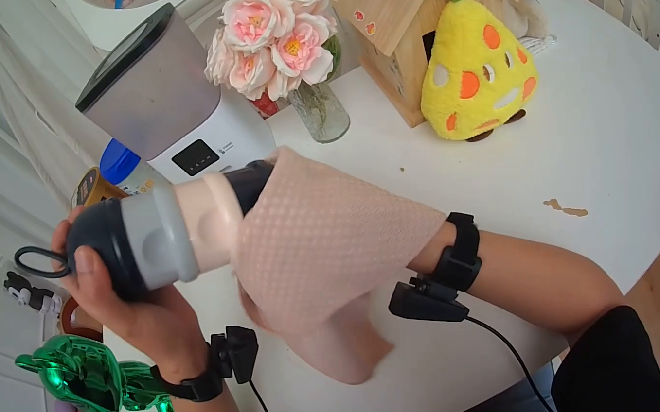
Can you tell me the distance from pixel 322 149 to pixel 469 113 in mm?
250

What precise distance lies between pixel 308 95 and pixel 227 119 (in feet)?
0.416

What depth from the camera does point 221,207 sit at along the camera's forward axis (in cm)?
19.6

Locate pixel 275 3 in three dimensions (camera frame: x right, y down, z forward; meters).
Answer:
(-0.061, -0.230, 0.282)

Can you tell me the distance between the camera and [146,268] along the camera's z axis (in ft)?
0.539

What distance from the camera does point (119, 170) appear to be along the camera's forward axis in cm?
42.1

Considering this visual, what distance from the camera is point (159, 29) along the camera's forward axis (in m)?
0.268

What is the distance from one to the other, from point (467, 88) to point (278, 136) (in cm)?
36.2

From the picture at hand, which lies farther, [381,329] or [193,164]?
[193,164]

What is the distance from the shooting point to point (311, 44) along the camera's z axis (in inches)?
12.56

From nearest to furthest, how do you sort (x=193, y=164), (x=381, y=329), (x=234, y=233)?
1. (x=234, y=233)
2. (x=381, y=329)
3. (x=193, y=164)

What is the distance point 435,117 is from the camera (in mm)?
364

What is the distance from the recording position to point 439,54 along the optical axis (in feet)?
1.073

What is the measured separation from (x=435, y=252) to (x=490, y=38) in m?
0.267

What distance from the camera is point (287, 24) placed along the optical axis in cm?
28.6

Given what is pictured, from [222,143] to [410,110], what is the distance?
0.293m

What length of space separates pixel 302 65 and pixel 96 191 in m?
0.471

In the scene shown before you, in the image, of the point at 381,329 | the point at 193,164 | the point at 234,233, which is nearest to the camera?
the point at 234,233

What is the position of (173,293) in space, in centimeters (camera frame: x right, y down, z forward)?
(-12.6, 7.6, 21.6)

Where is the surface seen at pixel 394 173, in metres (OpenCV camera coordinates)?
(0.093, -0.046, 0.424)

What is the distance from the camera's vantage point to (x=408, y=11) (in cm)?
28.6
